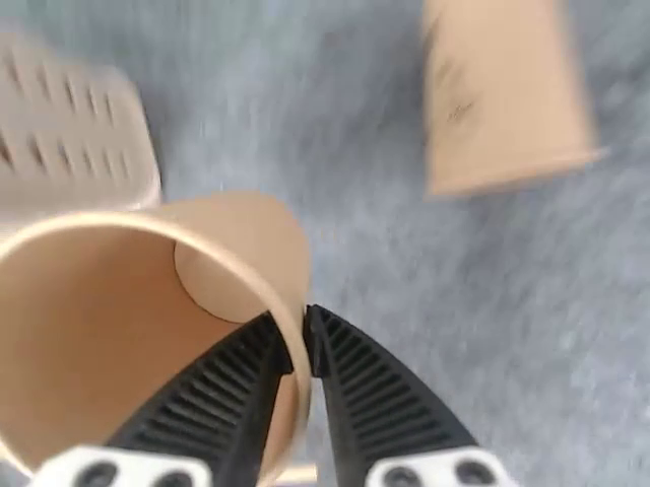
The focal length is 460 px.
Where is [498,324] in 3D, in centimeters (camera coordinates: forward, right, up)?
(25.8, 9.1, -4.5)

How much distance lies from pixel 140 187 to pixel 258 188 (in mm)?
59

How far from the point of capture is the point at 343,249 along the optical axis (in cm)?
25.3

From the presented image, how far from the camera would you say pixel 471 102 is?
0.186m

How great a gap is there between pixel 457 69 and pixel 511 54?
2.2 cm

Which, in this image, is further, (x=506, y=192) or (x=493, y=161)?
(x=506, y=192)

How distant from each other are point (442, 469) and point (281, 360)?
5.2 centimetres

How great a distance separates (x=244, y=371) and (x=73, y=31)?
0.735 ft

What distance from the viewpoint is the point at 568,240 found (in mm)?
249

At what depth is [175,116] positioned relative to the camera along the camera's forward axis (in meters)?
0.242

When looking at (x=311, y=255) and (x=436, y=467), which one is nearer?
(x=436, y=467)

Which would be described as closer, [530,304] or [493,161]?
[493,161]

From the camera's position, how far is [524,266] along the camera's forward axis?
0.826ft

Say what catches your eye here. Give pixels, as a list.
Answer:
- cup (122, 304)

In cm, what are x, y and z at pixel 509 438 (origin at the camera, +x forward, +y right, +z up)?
(26.9, 10.1, -11.4)

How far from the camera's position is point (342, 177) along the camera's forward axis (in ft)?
0.806

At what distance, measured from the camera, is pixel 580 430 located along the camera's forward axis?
26.7 cm

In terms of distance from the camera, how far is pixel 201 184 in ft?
0.814
